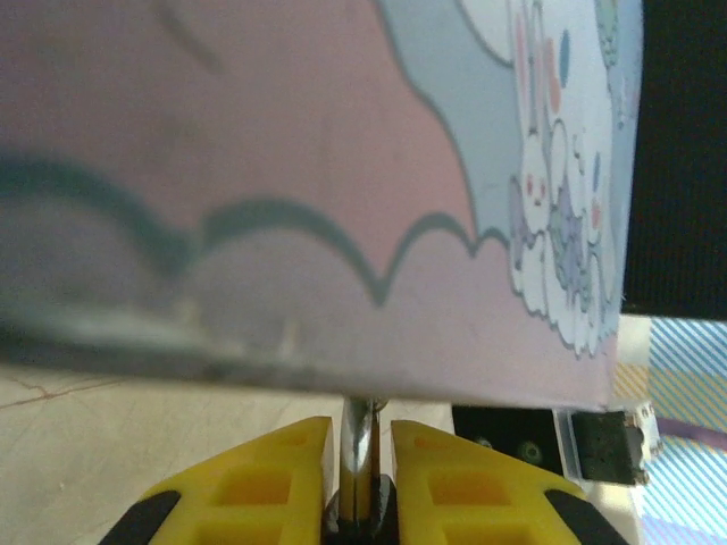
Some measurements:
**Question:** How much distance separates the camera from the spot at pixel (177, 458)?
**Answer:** 4 inches

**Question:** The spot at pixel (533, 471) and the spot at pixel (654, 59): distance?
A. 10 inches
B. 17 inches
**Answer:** B

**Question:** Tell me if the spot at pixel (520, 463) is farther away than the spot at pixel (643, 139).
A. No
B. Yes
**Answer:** A

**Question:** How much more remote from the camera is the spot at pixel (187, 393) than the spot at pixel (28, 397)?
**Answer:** 1 inch

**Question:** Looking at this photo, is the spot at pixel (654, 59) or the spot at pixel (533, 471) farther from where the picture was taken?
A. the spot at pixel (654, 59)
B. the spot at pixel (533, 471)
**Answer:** A

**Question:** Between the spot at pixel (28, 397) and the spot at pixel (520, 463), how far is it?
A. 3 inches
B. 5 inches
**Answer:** A

